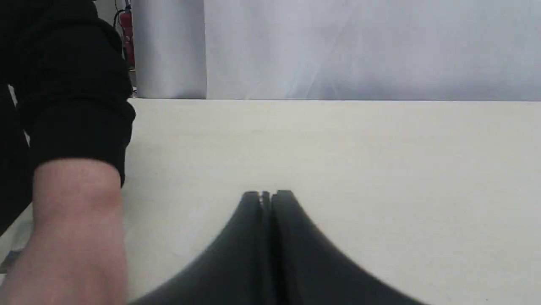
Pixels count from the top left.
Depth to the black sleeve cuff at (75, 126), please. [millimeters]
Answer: 388 mm from the camera.
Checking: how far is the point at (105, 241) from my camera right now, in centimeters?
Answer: 34.1 cm.
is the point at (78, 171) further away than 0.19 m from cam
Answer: yes
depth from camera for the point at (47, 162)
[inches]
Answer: Close to 14.5 in.
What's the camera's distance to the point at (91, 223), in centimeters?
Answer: The depth is 34.4 cm.
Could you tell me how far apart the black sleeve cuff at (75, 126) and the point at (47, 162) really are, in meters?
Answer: roughly 0.038 m
